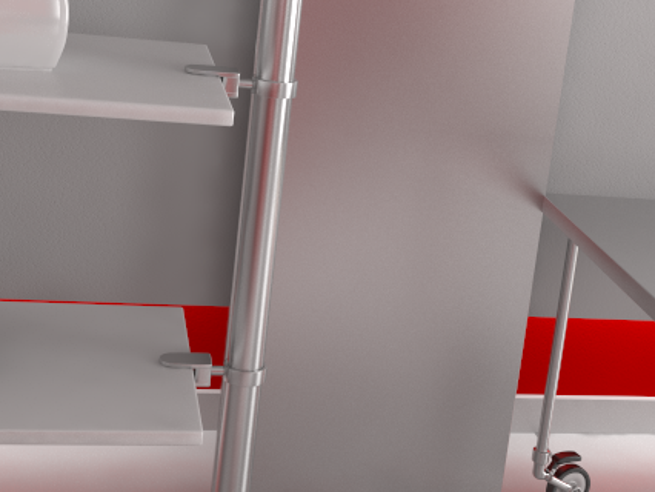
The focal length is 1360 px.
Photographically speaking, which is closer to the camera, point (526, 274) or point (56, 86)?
point (56, 86)

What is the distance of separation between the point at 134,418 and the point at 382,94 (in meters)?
0.78

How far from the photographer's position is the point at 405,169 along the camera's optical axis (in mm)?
2615

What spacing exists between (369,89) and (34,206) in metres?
0.66

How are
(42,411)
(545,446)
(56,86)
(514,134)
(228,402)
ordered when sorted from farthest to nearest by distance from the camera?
(545,446), (514,134), (228,402), (42,411), (56,86)

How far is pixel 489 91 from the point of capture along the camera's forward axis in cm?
259

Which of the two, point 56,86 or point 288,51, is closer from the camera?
point 56,86

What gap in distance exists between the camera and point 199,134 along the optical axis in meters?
2.60

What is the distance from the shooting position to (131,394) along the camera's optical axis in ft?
7.43

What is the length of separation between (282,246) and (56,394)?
1.86 ft

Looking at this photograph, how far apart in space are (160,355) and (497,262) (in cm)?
71

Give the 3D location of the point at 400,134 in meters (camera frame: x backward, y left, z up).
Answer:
(-2.59, -0.14, 0.21)

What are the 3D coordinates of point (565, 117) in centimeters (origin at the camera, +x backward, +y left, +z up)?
(-271, -48, 26)

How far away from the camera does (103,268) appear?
2655mm

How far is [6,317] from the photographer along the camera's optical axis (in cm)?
252

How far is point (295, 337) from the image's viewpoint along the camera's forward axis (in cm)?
269

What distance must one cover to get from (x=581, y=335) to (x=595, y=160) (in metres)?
0.61

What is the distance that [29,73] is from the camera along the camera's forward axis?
2.09 m

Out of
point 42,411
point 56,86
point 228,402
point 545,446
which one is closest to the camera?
point 56,86

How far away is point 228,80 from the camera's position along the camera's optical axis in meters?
2.23

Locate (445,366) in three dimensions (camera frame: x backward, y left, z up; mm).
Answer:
(-2762, -238, -242)

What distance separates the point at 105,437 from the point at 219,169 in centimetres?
67
